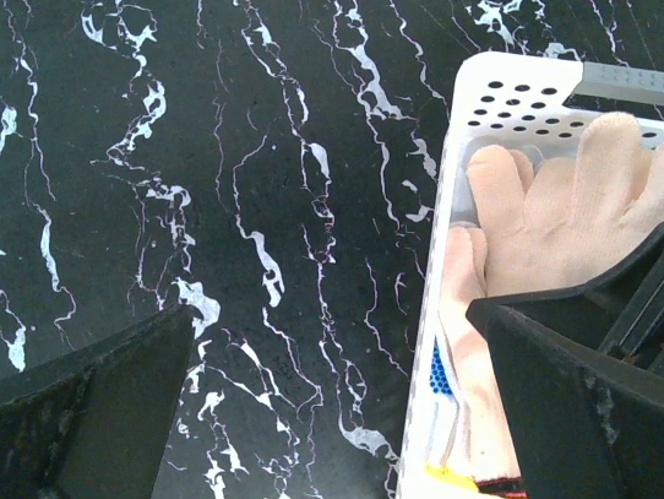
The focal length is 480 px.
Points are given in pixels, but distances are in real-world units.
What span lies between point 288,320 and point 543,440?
22.6 centimetres

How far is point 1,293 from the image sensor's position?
32.9 cm

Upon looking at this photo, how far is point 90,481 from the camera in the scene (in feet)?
0.299

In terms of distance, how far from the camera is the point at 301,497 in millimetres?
303

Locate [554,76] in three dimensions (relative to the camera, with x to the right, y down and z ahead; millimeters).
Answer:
(116, -90, 248)

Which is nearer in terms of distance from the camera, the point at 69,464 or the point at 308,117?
the point at 69,464

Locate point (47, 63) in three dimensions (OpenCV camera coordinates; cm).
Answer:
(-20.7, -13.6, 35.2)

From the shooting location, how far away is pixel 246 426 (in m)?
0.311

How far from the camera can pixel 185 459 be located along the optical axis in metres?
0.309

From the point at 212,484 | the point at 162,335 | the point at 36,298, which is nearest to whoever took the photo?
the point at 162,335

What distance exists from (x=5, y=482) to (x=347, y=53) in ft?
1.083

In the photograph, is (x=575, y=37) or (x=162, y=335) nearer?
(x=162, y=335)

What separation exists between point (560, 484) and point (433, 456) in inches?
7.95

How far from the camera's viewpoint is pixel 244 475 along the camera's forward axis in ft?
1.006

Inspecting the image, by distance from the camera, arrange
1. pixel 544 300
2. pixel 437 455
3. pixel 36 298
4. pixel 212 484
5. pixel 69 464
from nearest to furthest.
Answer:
pixel 69 464 → pixel 544 300 → pixel 437 455 → pixel 212 484 → pixel 36 298

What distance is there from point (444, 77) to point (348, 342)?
0.196 m

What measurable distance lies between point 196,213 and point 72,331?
0.376 feet

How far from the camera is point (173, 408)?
0.135 metres

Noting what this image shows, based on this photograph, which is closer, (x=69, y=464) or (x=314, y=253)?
(x=69, y=464)

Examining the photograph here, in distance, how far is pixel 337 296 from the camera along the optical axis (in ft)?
1.050

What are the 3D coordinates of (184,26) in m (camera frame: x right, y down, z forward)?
(-0.107, -0.162, 0.352)

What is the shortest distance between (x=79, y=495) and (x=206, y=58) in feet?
1.052

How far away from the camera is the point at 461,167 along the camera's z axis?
12.76 inches
